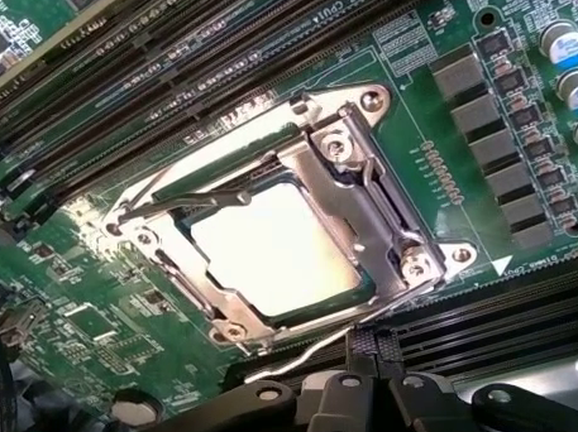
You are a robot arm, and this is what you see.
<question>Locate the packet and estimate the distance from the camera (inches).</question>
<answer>I don't see any packet in this image.</answer>
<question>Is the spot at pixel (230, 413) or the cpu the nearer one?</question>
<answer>The spot at pixel (230, 413).</answer>
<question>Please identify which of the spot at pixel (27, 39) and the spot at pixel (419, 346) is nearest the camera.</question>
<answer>The spot at pixel (27, 39).</answer>
